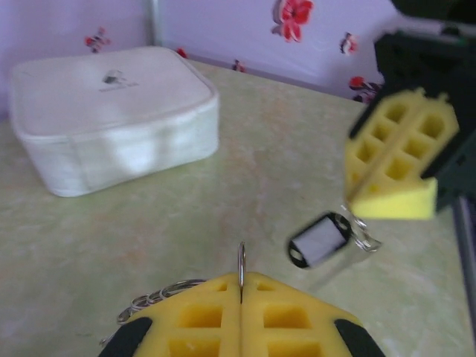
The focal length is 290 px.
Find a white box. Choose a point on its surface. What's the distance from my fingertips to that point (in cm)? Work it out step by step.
Where the fingertips would meet: pixel (241, 269), depth: about 9.5 cm
White box: pixel (101, 120), depth: about 34.7 cm
Ahead = object depth - fingertip depth = 34.7 - 9.5 = 25.2 cm
Right of the fingertips: about -16.4 cm
Down from the fingertips: about -9.8 cm
Total distance = sqrt(ahead^2 + right^2 + down^2) = sqrt(25.2^2 + (-16.4)^2 + (-9.8)^2) = 31.6 cm
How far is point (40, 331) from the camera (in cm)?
25.8
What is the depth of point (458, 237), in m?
0.37
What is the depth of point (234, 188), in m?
0.41
